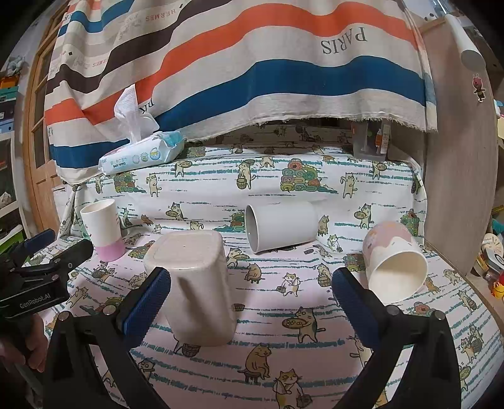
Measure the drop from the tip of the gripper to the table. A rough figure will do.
The tips are 10 centimetres up.
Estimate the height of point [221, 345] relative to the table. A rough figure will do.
Its height is 0 centimetres.
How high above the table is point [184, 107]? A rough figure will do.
It's 27 centimetres up.
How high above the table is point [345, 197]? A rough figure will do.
Its height is 7 centimetres.
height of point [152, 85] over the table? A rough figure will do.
Its height is 36 centimetres.
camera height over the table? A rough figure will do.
The camera is at 18 centimetres.
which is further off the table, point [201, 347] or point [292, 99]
Point [292, 99] is higher.
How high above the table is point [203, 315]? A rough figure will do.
It's 5 centimetres up.
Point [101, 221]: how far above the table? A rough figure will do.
It's 8 centimetres up.
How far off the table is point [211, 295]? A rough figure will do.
It's 7 centimetres up.
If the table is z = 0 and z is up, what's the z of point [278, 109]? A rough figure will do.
Its height is 23 centimetres.
